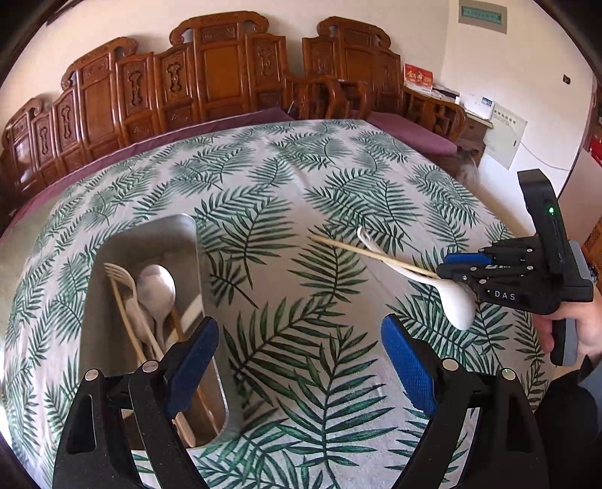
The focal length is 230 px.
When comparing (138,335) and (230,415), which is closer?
(230,415)

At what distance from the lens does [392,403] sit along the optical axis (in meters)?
0.150

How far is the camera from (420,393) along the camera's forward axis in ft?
0.219

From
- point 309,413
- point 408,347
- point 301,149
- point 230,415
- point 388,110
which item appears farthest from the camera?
point 388,110

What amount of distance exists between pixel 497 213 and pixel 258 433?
1897 mm

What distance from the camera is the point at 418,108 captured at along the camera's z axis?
3.609ft

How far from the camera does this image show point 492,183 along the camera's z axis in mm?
1229

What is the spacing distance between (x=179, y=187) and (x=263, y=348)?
304 millimetres

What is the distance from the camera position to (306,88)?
783mm

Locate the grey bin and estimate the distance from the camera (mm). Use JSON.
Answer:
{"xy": [151, 241], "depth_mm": 214}

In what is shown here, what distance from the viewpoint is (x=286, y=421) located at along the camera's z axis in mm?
141

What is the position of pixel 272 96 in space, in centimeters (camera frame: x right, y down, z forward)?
(-14.9, -84.8, 101.2)

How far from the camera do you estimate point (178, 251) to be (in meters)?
0.239

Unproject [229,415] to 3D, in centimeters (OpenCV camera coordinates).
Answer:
(-4.0, 8.9, 10.2)

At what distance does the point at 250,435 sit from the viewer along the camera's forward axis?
0.132 m

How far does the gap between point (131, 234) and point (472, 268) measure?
35.4 centimetres

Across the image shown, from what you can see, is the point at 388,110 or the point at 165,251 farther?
the point at 388,110

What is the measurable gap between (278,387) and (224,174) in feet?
1.108
